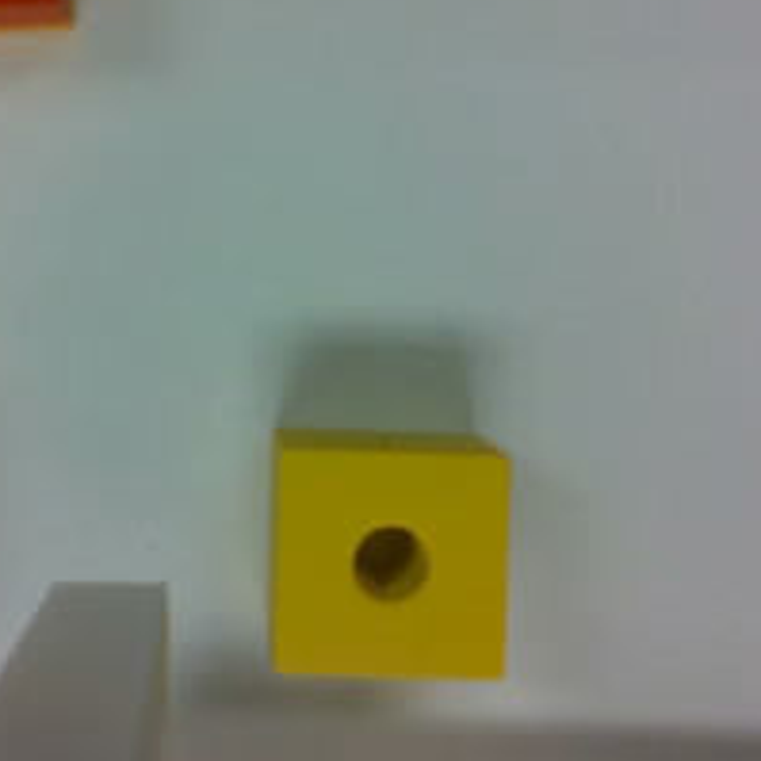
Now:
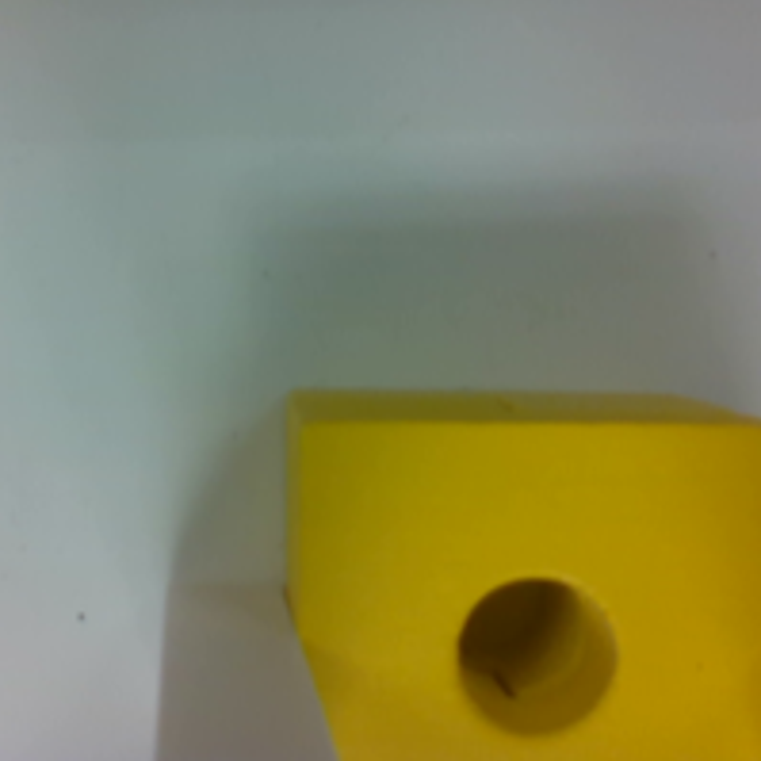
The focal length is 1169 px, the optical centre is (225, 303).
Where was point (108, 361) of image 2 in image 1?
[184, 412]
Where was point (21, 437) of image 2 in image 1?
[137, 452]
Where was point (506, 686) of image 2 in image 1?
[381, 582]
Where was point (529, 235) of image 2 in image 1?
[409, 348]
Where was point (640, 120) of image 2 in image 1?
[469, 288]
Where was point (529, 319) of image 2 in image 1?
[408, 393]
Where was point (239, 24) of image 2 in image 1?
[256, 235]
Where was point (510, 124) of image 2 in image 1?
[399, 289]
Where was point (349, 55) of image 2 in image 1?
[314, 252]
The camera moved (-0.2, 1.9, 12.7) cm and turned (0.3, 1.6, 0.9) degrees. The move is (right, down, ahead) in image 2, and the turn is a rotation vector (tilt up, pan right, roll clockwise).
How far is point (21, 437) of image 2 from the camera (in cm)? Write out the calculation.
Same point in image 1: (137, 452)
Lens distortion: small
Without the rotation = (137, 452) rotated by (-0.3, -1.6, -0.9) degrees = (106, 460)
Shift in x = 106 − 21 = 85 px
Pixels from centre = 106 − 225 = -119 px
Depth = (focal length × move right − pixels from centre × move ahead) ÷ shift = (1169 × (-0.2) − (-119) × 12.7) ÷ 85 = (-233.8 − (-1511.3)) ÷ 85 = 1277.5 ÷ 85 = 15.0 cm
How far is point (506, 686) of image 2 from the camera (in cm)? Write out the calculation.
Same point in image 1: (381, 582)
Lens distortion: small
Without the rotation = (381, 582) rotated by (-0.3, -1.6, -0.9) degrees = (352, 585)
Shift in x = 352 − 506 = -154 px
Pixels from centre = 352 − 225 = 127 px
Depth = (focal length × move right − pixels from centre × move ahead) ÷ shift = (1169 × (-0.2) − 127 × 12.7) ÷ (-154) = (-233.8 − 1612.9) ÷ (-154) = -1846.7 ÷ (-154) = 12.0 cm
